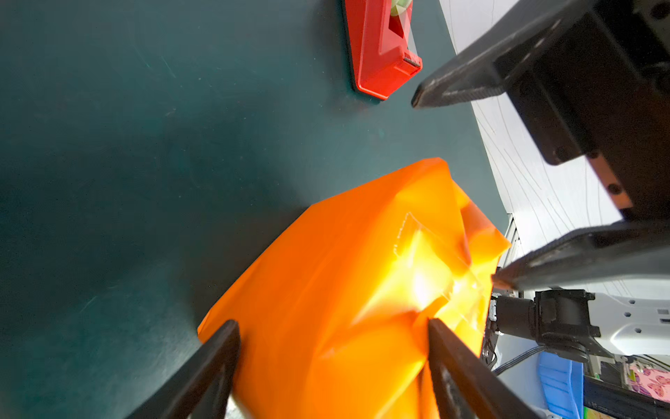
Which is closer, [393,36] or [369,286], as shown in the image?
[369,286]

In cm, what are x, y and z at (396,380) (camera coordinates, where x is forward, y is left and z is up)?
(8.0, -2.2, -5.6)

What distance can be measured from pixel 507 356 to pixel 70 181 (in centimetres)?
67.4

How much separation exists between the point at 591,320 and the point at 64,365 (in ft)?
1.840

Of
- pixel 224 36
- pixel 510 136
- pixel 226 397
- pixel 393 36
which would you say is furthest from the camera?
pixel 510 136

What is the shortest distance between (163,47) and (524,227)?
806 millimetres

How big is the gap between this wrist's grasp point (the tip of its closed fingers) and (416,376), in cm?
3.3

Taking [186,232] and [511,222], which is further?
[511,222]

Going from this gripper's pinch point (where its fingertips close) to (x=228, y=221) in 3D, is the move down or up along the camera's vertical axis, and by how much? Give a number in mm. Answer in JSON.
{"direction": "up", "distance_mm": 39}

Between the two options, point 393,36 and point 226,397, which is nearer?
point 226,397

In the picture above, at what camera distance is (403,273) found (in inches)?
3.60

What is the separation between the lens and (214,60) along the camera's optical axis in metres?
0.181

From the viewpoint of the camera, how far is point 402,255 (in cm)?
9.3

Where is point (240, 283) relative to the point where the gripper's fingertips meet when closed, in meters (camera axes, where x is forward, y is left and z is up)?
(0.066, 0.063, 0.000)

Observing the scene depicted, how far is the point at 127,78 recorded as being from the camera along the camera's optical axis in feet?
0.477

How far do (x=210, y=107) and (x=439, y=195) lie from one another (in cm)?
16.8

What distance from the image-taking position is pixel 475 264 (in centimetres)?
11.1

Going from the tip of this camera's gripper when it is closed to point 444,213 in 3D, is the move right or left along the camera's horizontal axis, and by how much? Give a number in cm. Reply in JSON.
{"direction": "right", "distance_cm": 5.3}

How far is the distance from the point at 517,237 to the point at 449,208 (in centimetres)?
70.3

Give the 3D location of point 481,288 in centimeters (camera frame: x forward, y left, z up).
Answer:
(11.1, -7.1, -3.7)

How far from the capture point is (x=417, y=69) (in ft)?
0.871

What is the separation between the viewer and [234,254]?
6.79 inches

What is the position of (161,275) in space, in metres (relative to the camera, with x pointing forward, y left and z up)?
(0.144, 0.105, -0.041)

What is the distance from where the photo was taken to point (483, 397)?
0.061 metres

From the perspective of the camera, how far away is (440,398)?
84mm

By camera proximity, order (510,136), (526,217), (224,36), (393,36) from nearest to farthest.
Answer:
(224,36) → (393,36) → (510,136) → (526,217)
